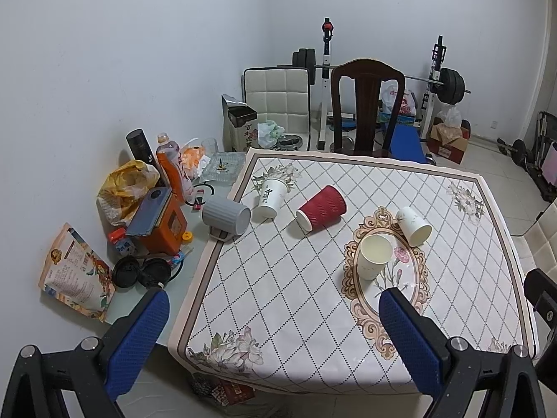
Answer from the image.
**Panning a tight window horizontally from the white paper cup at (375, 250) toward the white printed cup at (273, 191): is that a pan to the right or left?**
left

**If the image is given a quarter turn clockwise, would the white paper cup at (375, 250) end up above or below the grey mug?**
below

**If the aim is to nudge the red ribbed cup at (324, 208) so it ends up further from the grey mug, should the gripper contact the red ribbed cup at (324, 208) on its left or right side from the camera's perspective?**
left

